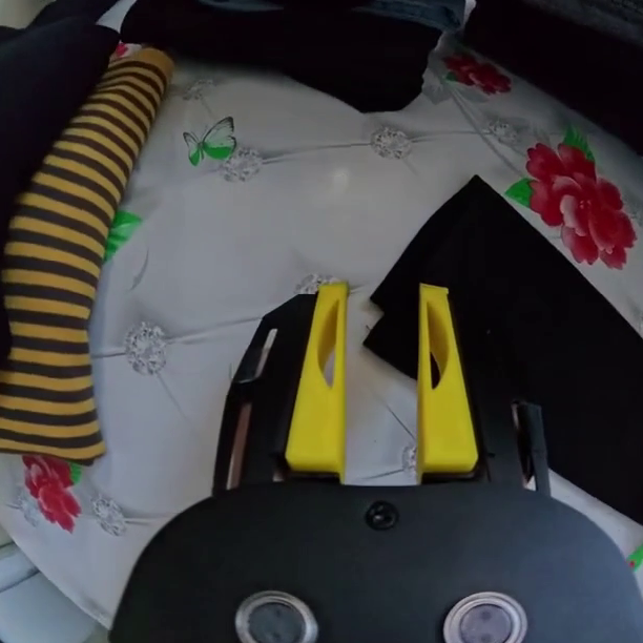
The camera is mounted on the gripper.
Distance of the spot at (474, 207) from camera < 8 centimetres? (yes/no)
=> No.
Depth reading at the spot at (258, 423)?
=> Approx. 7.6 centimetres.
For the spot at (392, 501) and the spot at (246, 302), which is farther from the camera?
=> The spot at (246, 302).
